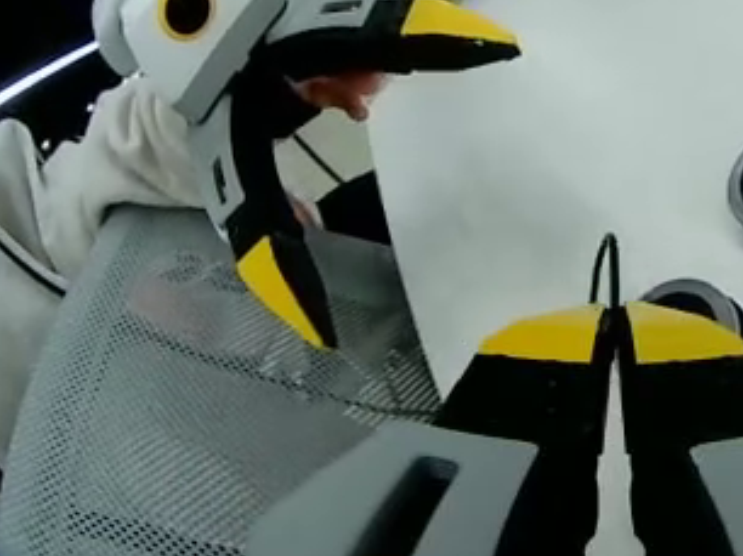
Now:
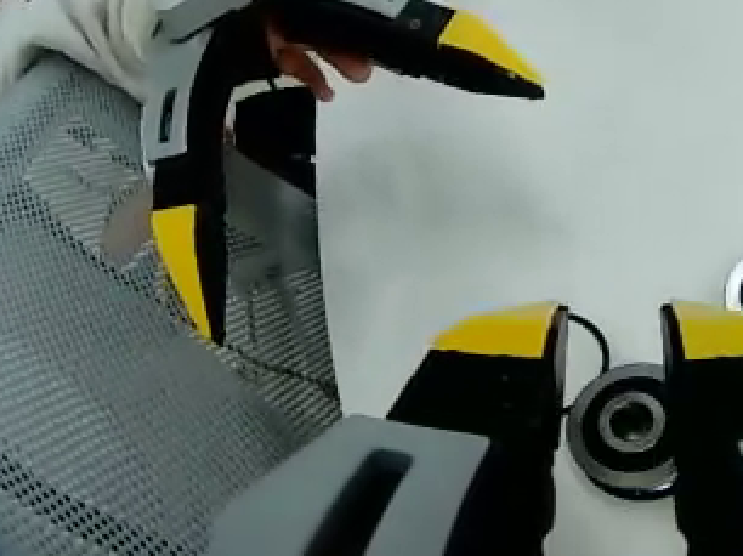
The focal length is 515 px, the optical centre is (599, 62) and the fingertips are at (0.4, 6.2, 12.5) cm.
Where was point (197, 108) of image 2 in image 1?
[244, 163]
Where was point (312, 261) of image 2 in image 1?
[406, 305]
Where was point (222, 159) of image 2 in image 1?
[290, 205]
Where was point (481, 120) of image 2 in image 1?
[509, 118]
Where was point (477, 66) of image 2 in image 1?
[446, 44]
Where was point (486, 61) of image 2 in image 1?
[452, 37]
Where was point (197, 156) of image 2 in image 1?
[259, 200]
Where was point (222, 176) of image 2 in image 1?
[295, 219]
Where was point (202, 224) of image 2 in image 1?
[280, 249]
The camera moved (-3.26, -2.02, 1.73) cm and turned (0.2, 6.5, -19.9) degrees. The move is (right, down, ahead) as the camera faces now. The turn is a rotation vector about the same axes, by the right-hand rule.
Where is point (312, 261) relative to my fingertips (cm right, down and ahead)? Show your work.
Same point in image 1: (406, 305)
Lens distortion: too large to triangulate
Depth by eye ~ 24.6 cm
Right of the camera ~ -16.5 cm
Down from the camera ~ 11.4 cm
From the fingertips = (right, down, depth) - fingertips = (-16.5, 11.4, 24.6) - (0.4, 6.2, 12.5) = (-16.9, 5.2, 12.1) cm
Between the fingers? no
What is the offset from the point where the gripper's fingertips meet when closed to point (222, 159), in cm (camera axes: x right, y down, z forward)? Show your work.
Same point in image 1: (290, 205)
Lens distortion: too large to triangulate
Depth by eye ~ 16.3 cm
Right of the camera ~ -15.1 cm
Down from the camera ~ 3.9 cm
From the fingertips = (right, down, depth) - fingertips = (-15.1, 3.9, 16.3) - (0.4, 6.2, 12.5) = (-15.5, -2.3, 3.8) cm
Between the fingers? no
